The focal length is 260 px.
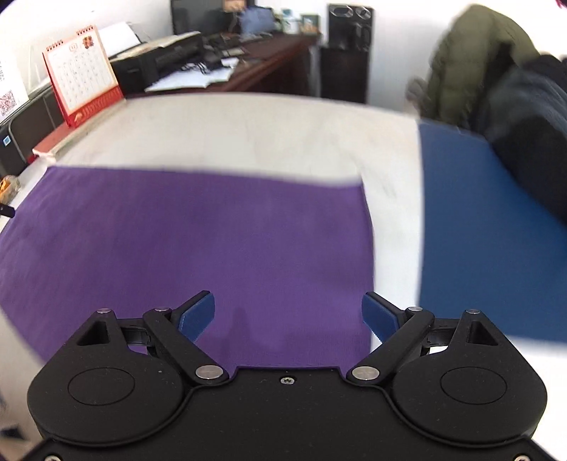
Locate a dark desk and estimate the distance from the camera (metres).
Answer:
(269, 53), 0.931 metres

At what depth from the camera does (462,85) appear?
2.256 feet

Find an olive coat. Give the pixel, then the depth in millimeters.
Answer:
(471,60), 607 millimeters

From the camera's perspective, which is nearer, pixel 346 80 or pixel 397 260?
pixel 397 260

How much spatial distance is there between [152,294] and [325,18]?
1942 mm

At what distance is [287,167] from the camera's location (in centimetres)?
33.7

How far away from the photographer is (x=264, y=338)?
0.645 feet

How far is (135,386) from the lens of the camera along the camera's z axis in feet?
0.150

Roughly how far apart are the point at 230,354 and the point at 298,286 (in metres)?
0.081

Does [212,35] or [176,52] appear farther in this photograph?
[212,35]

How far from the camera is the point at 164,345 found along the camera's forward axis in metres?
0.066

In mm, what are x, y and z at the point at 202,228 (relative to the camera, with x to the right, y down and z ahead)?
(-89, -3, 273)

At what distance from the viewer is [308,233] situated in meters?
0.262

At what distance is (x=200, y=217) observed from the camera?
11.19 inches

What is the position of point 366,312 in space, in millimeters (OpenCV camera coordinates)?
(40, 40, 124)

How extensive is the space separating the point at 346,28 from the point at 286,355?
1.858 meters

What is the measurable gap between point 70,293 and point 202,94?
1.745 feet

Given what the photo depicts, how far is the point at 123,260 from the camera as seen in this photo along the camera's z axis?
250 mm

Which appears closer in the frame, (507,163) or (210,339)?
(210,339)
